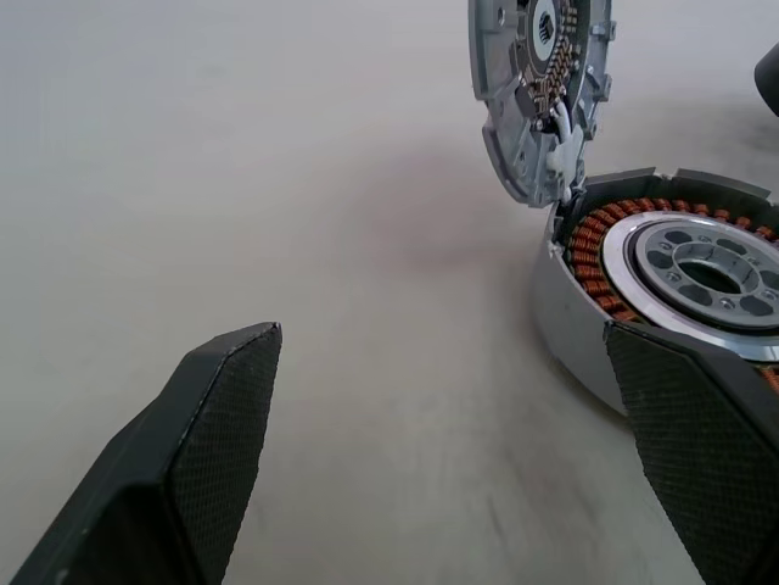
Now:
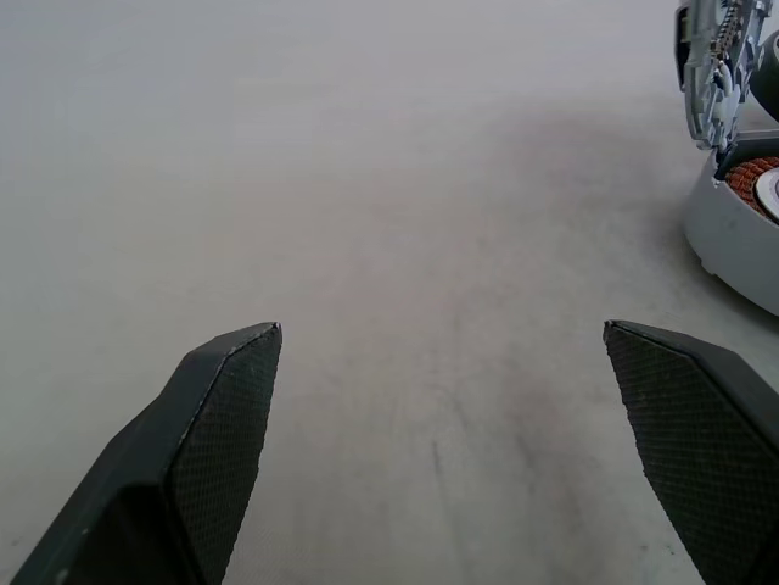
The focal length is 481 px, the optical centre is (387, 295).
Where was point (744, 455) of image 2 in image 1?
on the gripper
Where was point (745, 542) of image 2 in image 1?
on the gripper
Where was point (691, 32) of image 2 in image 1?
moved
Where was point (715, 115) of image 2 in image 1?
moved
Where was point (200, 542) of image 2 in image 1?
on the gripper
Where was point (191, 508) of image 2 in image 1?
on the gripper
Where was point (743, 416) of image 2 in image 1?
on the gripper
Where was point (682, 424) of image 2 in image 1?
on the gripper
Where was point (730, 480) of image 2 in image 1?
on the gripper
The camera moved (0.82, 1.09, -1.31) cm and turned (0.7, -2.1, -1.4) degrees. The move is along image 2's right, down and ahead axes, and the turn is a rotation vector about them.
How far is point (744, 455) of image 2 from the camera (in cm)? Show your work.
In image 1: it moves with the camera, so can't triangulate
Depth by eye ≈ 6.0 cm
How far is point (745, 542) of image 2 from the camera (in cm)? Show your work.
In image 1: it moves with the camera, so can't triangulate
Depth by eye ≈ 6.0 cm
